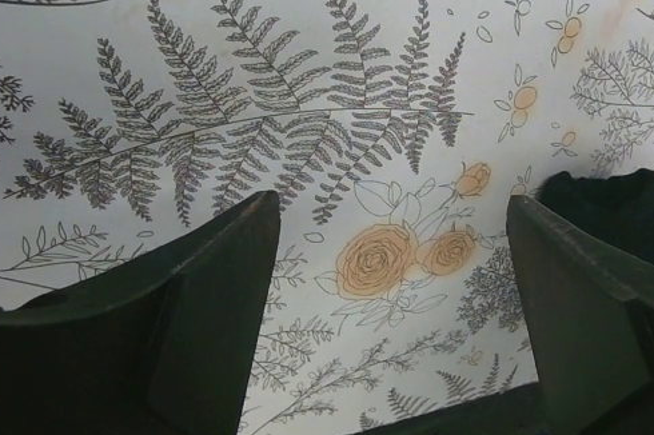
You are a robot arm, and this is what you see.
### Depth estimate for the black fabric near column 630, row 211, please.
0.247 m.

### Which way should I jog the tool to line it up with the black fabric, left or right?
Right.

